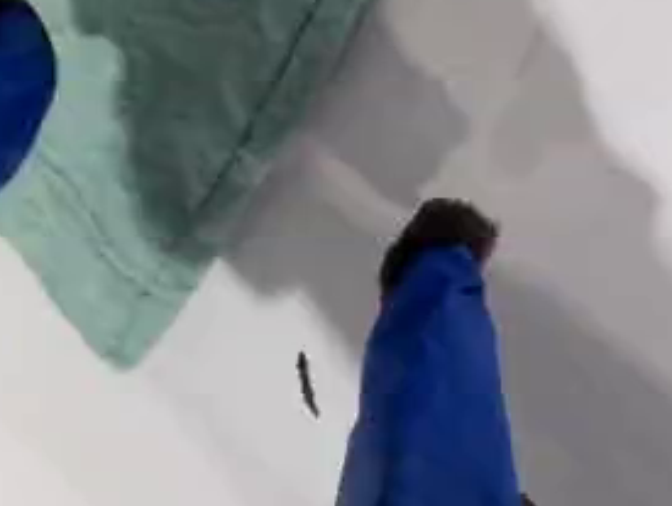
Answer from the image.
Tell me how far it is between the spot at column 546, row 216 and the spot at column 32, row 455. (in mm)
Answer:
About 117 millimetres, straight-line.
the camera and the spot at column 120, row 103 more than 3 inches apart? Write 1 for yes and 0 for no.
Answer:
1
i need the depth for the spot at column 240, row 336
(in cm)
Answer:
The camera is 18.5 centimetres from the spot at column 240, row 336.
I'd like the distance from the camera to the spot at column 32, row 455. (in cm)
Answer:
That's 22.2 centimetres.
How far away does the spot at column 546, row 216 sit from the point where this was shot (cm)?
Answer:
Roughly 15.0 centimetres from the viewpoint.
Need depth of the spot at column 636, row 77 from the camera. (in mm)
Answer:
The camera is 136 millimetres from the spot at column 636, row 77.
